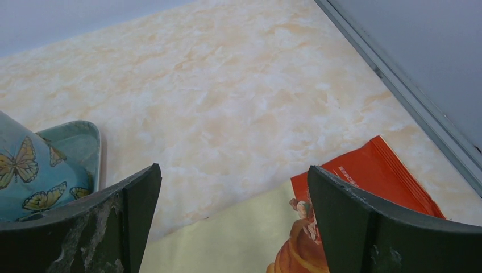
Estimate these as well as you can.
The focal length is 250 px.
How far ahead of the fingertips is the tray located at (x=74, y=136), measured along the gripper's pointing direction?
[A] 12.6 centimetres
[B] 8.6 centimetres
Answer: [A] 12.6 centimetres
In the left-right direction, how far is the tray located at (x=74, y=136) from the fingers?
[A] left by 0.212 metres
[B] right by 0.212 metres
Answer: [A] left by 0.212 metres
